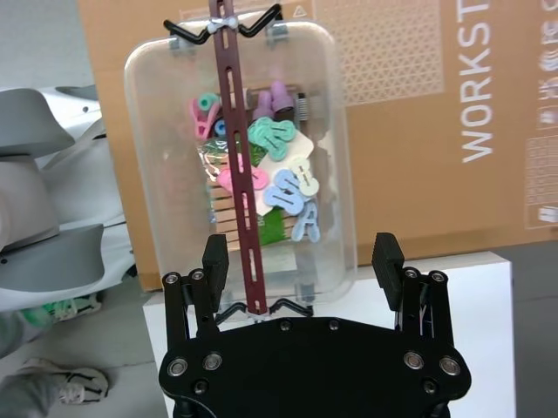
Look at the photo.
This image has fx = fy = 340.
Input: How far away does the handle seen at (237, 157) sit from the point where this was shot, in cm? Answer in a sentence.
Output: In this image, the depth of the handle seen at (237, 157) is roughly 28.4cm.
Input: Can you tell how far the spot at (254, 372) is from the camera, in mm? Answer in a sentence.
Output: From where the picture was taken, the spot at (254, 372) is about 107mm away.
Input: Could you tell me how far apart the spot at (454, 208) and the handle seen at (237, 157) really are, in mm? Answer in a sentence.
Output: Going straight from the spot at (454, 208) to the handle seen at (237, 157) covers 334mm.
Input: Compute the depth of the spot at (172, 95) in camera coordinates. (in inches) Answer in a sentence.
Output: In this image, the depth of the spot at (172, 95) is roughly 14.4in.
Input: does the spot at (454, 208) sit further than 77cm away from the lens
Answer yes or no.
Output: No
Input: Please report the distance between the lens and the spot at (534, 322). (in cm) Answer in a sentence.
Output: The estimated depth of the spot at (534, 322) from the camera is 104.6cm.
